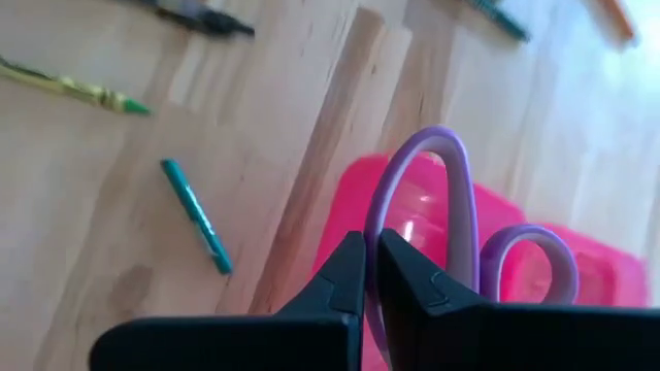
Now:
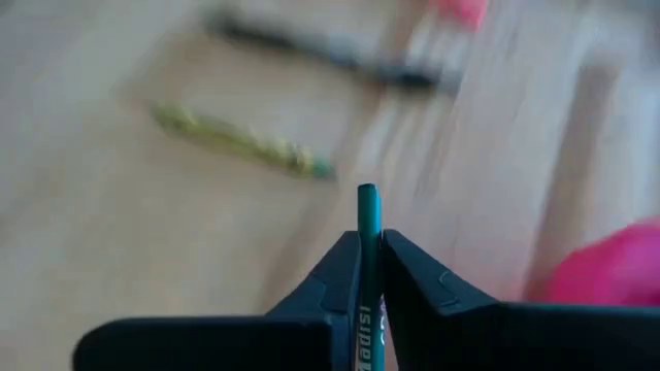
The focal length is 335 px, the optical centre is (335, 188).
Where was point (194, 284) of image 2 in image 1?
[31, 206]
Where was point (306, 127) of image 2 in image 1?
[118, 67]
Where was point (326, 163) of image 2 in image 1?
[138, 103]
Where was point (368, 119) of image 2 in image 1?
[176, 60]
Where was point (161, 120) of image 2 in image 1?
out of view
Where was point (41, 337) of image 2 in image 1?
out of view
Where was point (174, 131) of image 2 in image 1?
out of view
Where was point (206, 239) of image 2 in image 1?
[35, 169]
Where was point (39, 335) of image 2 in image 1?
out of view
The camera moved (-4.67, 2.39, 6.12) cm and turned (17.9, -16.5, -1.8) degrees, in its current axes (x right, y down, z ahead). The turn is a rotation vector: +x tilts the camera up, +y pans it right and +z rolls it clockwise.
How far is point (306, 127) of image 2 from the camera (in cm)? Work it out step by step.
Match in image 1: (118, 67)
Lens distortion: small
With the camera's turn undone = (118, 67) rotated by (-17.9, 16.5, 1.8) degrees = (246, 180)
Shift in x = 246 - 306 = -60 px
Pixels from centre = 246 - 335 = -89 px
Depth = (focal length * move right - pixels from centre * move ahead) / shift = (335 * (-4.67) - (-89) * 6.12) / (-60) = (-1564.45 - (-544.68)) / (-60) = -1019.77 / (-60) = 17.0 cm
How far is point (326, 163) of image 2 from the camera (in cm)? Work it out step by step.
Match in image 1: (138, 103)
Lens distortion: small
With the camera's turn undone = (138, 103) rotated by (-17.9, 16.5, 1.8) degrees = (257, 210)
Shift in x = 257 - 326 = -69 px
Pixels from centre = 257 - 335 = -78 px
Depth = (focal length * move right - pixels from centre * move ahead) / shift = (335 * (-4.67) - (-78) * 6.12) / (-69) = (-1564.45 - (-477.36)) / (-69) = -1087.09 / (-69) = 15.8 cm
